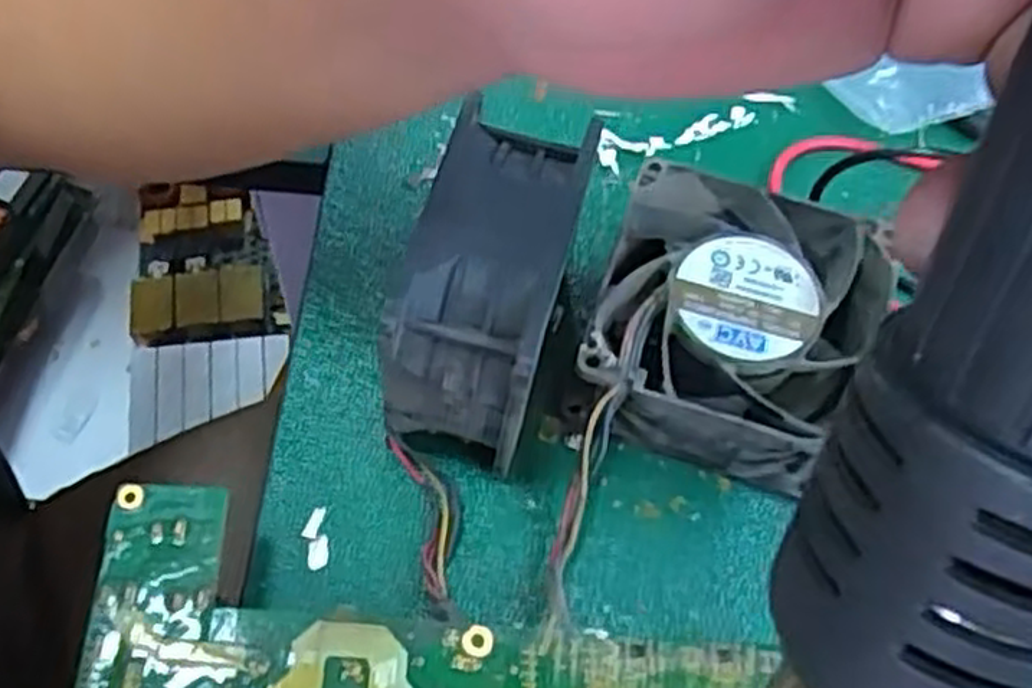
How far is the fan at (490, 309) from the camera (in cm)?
28.1
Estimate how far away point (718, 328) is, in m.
0.279
